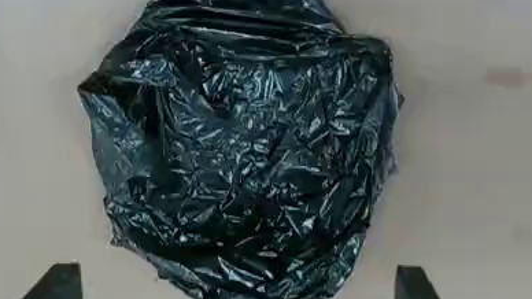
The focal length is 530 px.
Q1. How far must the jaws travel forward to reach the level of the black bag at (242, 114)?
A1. 43 centimetres

